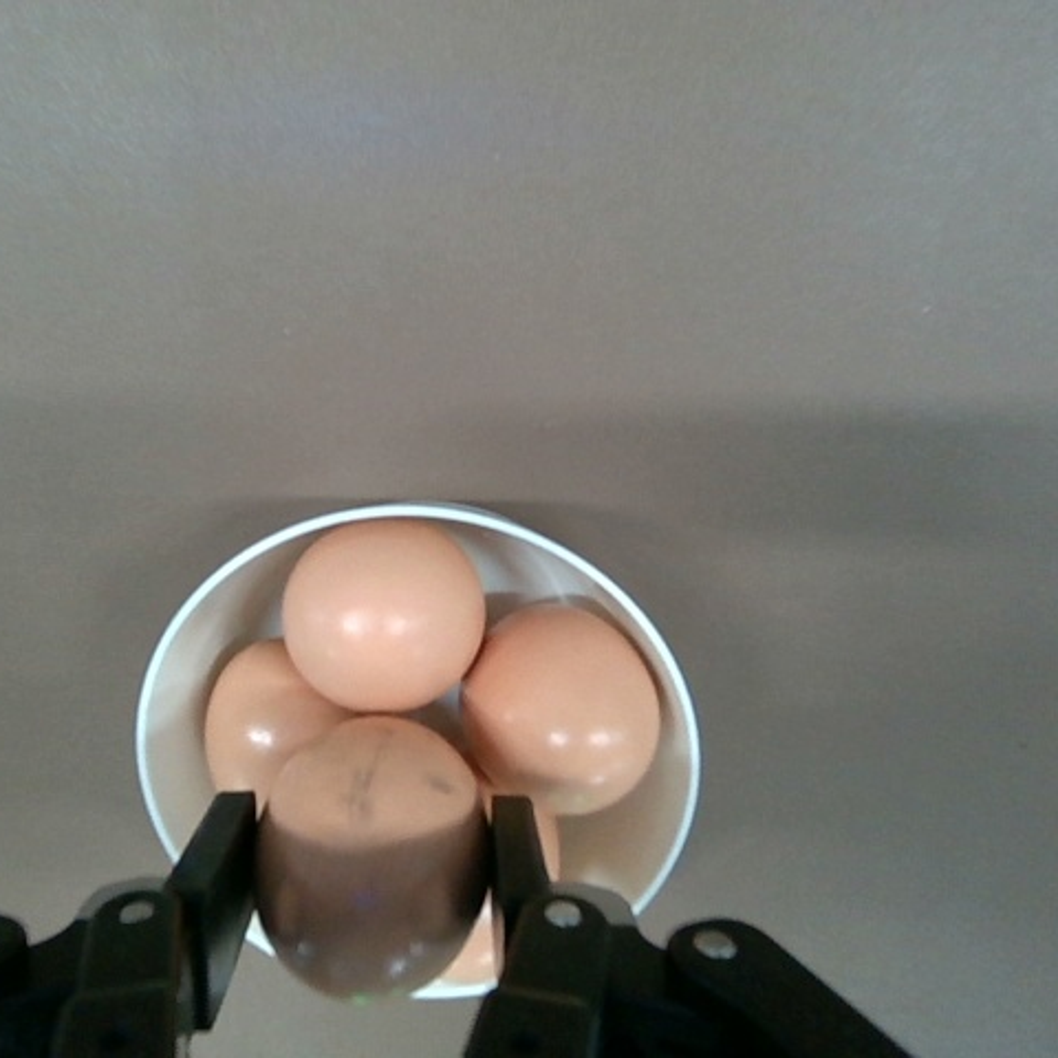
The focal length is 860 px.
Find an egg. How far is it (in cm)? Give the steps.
Pixel: (375, 849)
Edges: (372, 717), (372, 992)
Size in the image = 992 − 717 = 275 px
Real size ≈ 4.7 cm
Distance from the camera = focal length × real size / size in the image = 860 × 4.7 / 275 = 14.7 cm
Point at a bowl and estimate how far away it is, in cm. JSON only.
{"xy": [173, 660], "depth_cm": 18.5}
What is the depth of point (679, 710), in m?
0.174
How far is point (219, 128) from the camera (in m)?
0.185
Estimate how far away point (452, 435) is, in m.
0.203
